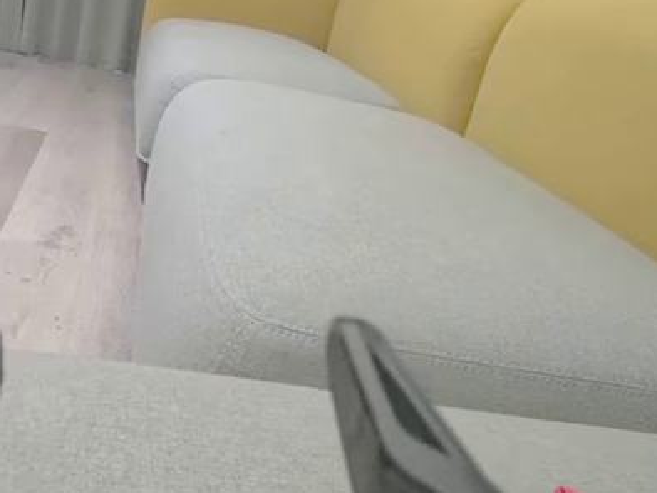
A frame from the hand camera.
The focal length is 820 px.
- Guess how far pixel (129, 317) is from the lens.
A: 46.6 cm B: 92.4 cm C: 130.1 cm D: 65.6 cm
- C
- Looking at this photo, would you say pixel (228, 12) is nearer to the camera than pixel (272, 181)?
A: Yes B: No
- B
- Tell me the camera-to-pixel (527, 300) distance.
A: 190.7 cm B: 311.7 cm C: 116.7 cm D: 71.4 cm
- D
